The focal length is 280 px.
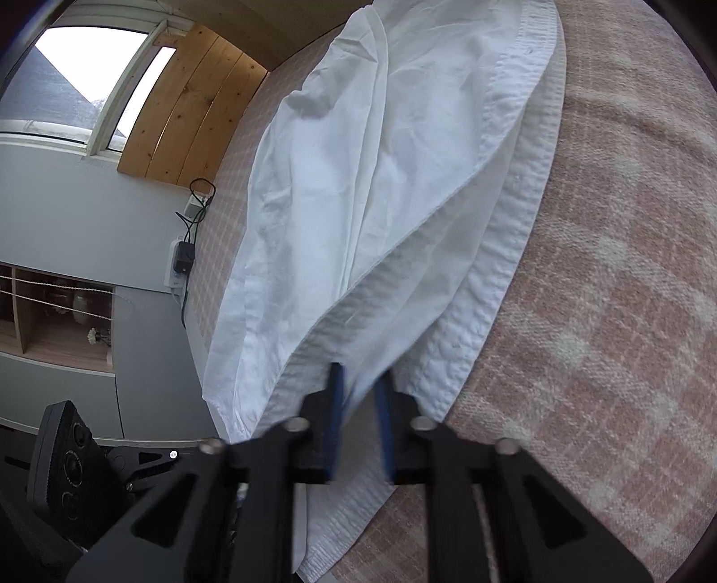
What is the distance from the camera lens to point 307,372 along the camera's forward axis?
11.5 centimetres

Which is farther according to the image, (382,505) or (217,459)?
(382,505)

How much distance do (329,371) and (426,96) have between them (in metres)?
0.156

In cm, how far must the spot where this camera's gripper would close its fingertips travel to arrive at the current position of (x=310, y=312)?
4.3

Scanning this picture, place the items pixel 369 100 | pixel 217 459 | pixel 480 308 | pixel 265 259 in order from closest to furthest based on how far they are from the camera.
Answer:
1. pixel 217 459
2. pixel 480 308
3. pixel 369 100
4. pixel 265 259

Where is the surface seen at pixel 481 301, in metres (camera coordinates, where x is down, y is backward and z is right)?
(0.000, -0.100, 0.048)

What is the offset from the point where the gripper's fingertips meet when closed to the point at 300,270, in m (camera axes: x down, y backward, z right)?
(-0.054, -0.024, -0.034)

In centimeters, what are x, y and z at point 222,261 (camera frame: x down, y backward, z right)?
(-5.6, -36.0, -19.5)

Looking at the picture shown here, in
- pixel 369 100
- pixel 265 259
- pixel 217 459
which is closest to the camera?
pixel 217 459

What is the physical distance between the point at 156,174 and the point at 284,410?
2.251ft

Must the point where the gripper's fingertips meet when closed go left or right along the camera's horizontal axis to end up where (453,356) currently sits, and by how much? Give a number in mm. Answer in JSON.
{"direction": "right", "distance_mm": 37}

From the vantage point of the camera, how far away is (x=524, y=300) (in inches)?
3.54

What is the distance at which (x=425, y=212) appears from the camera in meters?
0.113

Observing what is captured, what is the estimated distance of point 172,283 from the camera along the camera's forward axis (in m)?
0.574

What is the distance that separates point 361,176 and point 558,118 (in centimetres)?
10.9

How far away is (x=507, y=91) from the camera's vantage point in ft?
0.282

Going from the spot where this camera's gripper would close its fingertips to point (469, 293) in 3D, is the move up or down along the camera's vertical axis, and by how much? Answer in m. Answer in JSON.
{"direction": "up", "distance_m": 0.040}

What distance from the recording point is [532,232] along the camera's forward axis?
0.291 feet

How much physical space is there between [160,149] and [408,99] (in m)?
0.656

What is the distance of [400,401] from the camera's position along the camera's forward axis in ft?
0.304

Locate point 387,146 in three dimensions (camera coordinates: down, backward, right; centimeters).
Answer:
(-8.6, -13.6, 1.6)

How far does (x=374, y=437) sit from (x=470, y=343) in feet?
0.224

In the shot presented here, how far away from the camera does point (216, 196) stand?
0.490 meters

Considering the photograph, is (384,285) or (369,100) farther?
(369,100)

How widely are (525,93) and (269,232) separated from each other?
7.63 inches

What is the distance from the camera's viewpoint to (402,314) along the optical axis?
10.8 cm

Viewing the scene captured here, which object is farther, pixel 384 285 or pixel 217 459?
pixel 384 285
